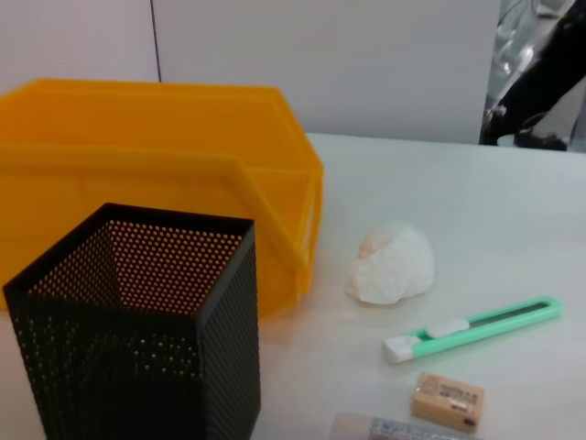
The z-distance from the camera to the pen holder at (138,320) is 19.0 cm.
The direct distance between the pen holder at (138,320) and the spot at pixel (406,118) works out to 55.6 cm.
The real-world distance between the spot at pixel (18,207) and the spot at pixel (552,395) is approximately 30.9 cm.
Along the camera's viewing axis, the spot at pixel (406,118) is 68.4 cm out.
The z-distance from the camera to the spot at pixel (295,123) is 40.9 cm.
